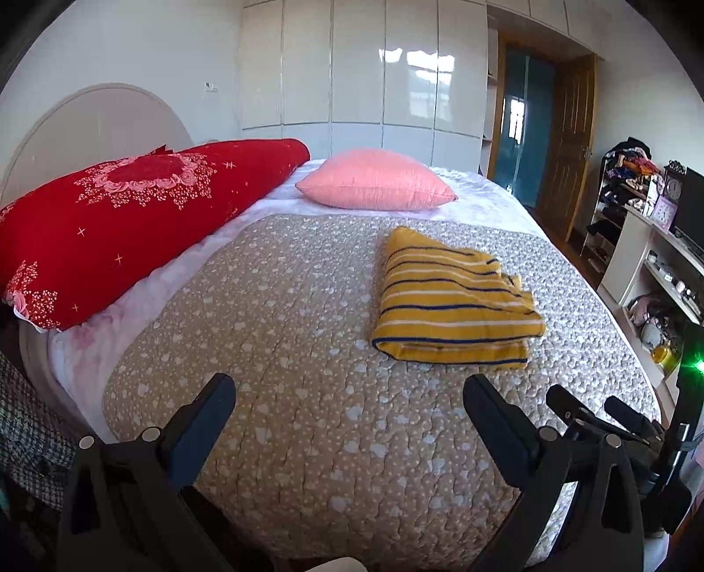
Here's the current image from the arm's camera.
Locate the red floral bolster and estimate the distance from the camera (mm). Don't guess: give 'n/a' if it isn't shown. <132, 216>, 386 millimetres
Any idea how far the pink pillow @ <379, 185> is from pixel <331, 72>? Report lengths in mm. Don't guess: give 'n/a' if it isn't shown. Straight line: 1822 millimetres.
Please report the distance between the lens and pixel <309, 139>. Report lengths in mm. Depth: 2032 millimetres.
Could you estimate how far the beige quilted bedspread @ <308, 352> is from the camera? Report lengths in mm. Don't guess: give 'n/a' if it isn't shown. Its depth is about 331 millimetres.
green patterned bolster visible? No
